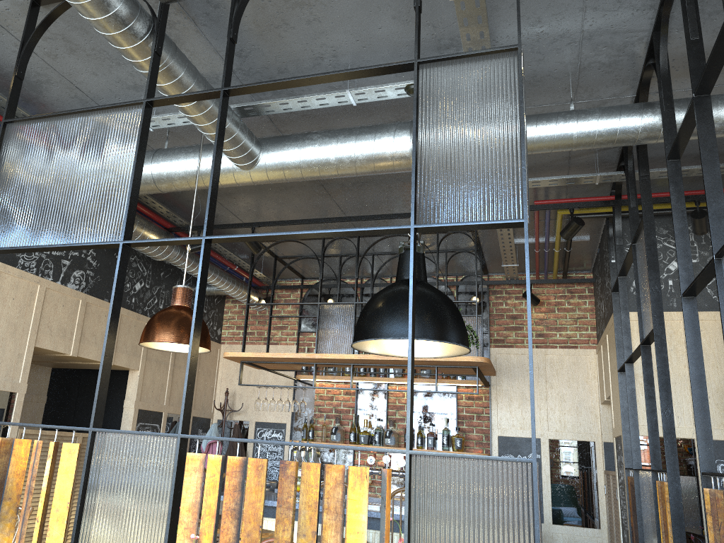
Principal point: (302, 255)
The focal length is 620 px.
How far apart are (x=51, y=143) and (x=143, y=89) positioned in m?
1.13

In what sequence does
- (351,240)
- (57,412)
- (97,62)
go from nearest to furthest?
1. (97,62)
2. (351,240)
3. (57,412)

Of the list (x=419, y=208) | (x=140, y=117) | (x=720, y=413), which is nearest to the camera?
(x=419, y=208)

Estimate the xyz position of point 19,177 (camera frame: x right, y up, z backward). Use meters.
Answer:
(-1.18, 0.33, -2.60)

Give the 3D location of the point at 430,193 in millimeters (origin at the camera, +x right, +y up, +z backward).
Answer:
(400, 194, -1949)

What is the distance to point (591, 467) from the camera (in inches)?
230

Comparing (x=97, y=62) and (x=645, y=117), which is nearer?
(x=645, y=117)

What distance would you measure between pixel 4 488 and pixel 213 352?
5.25m

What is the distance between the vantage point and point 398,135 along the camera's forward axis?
332 centimetres

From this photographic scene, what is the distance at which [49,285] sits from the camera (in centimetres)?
491

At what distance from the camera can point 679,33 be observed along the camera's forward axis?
2830 mm

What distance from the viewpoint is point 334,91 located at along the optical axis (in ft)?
10.7

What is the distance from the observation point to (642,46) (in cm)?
293

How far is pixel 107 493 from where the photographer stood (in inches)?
79.6

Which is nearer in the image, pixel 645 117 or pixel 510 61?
pixel 510 61

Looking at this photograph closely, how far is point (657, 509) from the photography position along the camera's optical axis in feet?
10.5

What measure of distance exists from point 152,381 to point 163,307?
0.76 m

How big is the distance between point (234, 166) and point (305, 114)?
1.76 feet

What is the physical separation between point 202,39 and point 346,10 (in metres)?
0.75

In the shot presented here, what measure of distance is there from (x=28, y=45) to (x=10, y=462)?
71.4 inches

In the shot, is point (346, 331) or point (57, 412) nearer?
point (346, 331)

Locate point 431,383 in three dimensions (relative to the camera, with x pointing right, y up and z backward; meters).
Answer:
(1.35, -1.34, -6.52)

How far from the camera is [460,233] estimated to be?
5.56 metres
